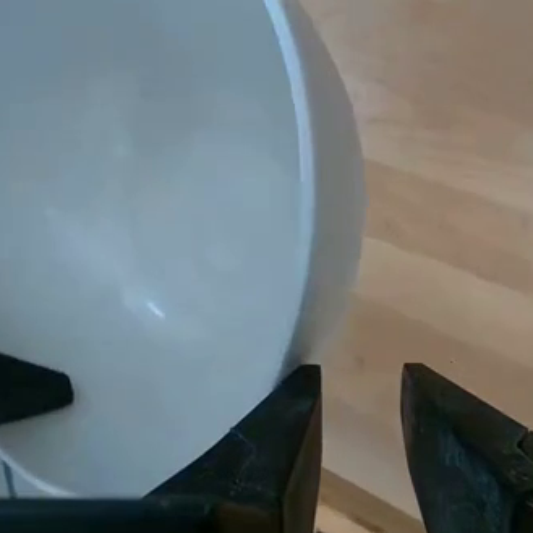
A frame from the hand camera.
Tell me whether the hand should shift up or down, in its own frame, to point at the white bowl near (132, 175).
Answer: up
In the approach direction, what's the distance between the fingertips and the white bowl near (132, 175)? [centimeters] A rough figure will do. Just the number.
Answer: 8
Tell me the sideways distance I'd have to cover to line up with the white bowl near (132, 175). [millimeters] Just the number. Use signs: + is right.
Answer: -75
